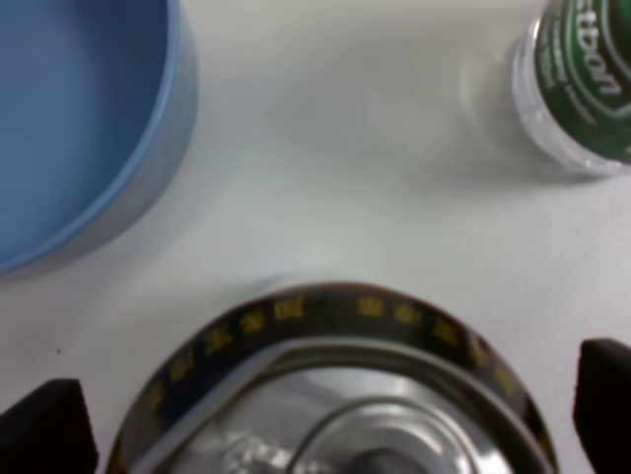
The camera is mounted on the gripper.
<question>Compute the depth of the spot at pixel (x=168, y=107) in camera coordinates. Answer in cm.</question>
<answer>15.4cm</answer>
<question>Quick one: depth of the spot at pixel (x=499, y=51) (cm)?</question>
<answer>18.6cm</answer>
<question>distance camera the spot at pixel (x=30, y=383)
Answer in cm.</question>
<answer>16.8cm</answer>
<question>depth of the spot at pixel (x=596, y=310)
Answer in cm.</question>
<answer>17.8cm</answer>
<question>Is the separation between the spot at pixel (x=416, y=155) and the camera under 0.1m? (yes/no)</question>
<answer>no</answer>
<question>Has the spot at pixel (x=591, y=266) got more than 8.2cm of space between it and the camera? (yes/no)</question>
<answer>yes</answer>
